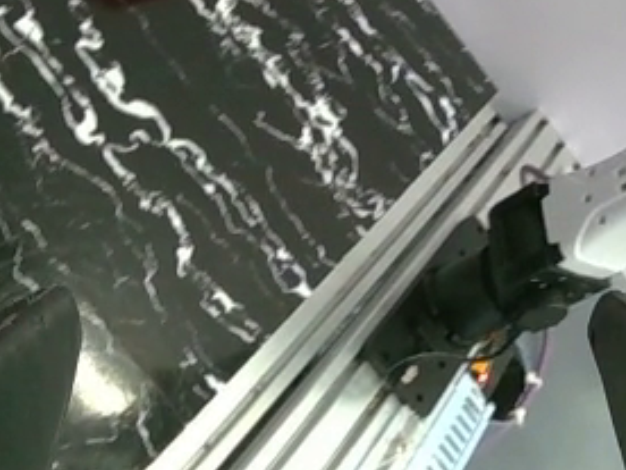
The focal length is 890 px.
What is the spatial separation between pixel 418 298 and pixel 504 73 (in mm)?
335

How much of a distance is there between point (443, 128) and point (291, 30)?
175 millimetres

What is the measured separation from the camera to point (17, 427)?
0.12m

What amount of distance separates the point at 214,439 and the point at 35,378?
42.9 centimetres

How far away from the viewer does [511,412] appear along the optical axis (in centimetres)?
70.7

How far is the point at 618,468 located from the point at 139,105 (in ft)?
1.68

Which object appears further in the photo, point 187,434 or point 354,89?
point 354,89

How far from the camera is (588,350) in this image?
0.81 meters

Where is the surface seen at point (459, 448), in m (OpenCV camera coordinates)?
(0.109, 0.158, 0.663)

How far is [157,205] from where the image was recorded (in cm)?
58.0

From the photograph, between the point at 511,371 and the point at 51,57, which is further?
the point at 511,371

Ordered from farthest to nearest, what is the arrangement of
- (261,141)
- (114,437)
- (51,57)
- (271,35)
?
1. (271,35)
2. (261,141)
3. (51,57)
4. (114,437)

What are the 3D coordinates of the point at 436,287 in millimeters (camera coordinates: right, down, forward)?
(95, 39, 677)

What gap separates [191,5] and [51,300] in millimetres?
564

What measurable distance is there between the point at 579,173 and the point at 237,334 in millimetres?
248

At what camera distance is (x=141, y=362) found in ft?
1.74

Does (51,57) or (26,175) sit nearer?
(26,175)

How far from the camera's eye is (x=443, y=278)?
67.5 centimetres

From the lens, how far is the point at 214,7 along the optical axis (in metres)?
0.68

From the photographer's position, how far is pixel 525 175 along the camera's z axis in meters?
0.85

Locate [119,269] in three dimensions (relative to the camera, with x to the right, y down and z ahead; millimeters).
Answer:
(-117, 20, 546)

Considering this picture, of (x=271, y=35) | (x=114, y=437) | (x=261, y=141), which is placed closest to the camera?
(x=114, y=437)

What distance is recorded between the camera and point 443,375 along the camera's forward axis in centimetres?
66.9
